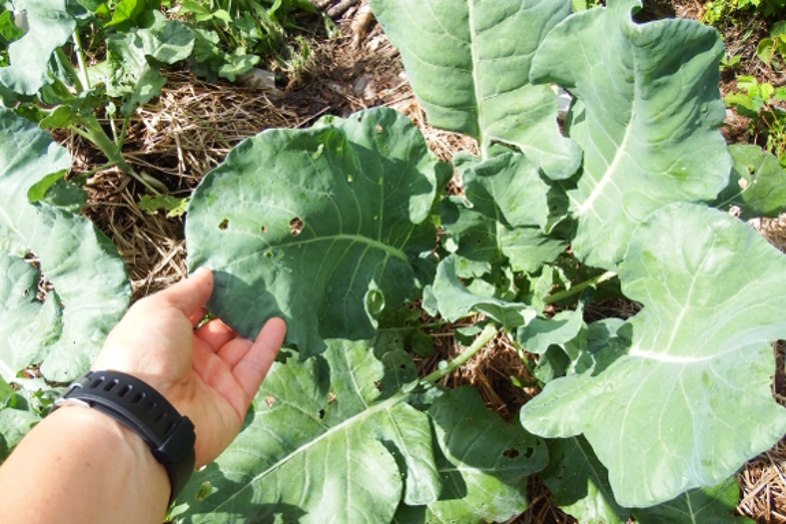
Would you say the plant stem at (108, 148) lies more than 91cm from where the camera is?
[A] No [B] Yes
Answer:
[A] No
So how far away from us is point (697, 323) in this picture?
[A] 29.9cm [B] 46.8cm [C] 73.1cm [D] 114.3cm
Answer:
[B] 46.8cm
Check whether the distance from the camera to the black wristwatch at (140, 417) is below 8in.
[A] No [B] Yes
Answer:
[A] No
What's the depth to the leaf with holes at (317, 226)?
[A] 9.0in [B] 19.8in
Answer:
[B] 19.8in
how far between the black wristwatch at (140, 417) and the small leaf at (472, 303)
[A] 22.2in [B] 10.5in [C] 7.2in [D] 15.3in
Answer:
[C] 7.2in
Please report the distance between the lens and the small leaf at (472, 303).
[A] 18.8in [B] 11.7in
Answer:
[A] 18.8in
